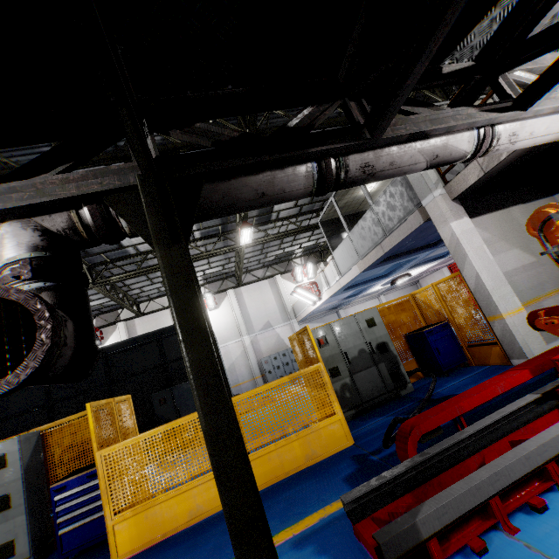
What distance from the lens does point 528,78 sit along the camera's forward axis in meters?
3.37

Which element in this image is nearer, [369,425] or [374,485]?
[374,485]

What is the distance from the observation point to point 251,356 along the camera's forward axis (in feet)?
67.9

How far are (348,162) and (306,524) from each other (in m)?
4.03

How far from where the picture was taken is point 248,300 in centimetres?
2225

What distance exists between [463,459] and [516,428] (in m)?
0.78

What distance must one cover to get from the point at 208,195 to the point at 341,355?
218 inches

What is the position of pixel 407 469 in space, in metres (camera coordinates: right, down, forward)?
(1.32, 1.96, 2.88)

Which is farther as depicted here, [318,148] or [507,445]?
[507,445]

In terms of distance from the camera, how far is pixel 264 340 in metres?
21.4

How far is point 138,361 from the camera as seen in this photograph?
10.8m

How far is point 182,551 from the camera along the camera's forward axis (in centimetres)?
364

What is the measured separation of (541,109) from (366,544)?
484 centimetres

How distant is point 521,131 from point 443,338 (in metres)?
5.27

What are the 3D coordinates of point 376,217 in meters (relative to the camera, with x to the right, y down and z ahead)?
(3.22, -2.08, 9.32)

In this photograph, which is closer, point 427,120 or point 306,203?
point 427,120

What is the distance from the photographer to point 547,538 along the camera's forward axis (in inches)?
80.4

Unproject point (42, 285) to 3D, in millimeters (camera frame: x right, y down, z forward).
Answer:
(-1611, 39, 1898)

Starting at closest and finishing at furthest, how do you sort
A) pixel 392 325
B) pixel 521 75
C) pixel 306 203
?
pixel 521 75 → pixel 392 325 → pixel 306 203

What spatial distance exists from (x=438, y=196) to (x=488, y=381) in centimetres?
442

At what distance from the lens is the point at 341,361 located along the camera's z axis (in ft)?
22.1

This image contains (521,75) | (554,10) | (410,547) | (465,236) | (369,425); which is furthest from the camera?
(465,236)

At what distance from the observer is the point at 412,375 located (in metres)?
7.65
